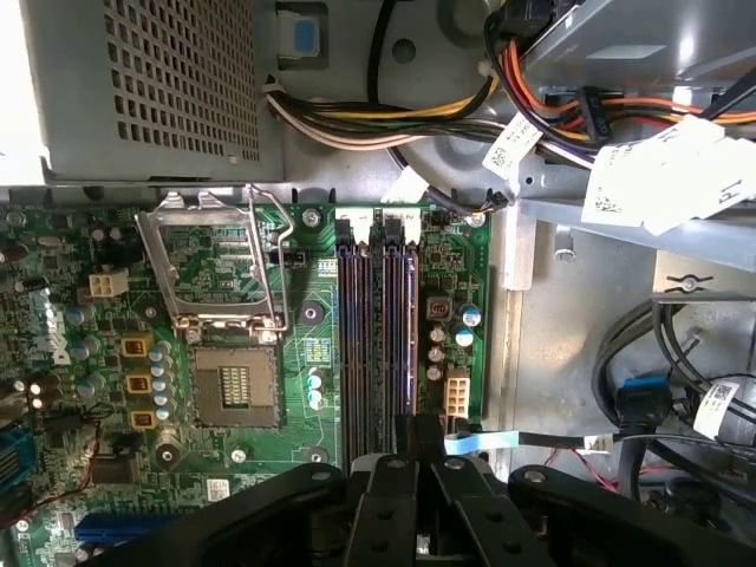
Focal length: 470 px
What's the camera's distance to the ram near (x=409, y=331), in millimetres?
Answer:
~205 mm.
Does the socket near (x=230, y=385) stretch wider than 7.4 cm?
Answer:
No.
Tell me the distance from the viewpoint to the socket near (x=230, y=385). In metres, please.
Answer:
~0.22 m.
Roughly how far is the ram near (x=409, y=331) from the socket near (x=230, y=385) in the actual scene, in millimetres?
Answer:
~91 mm.
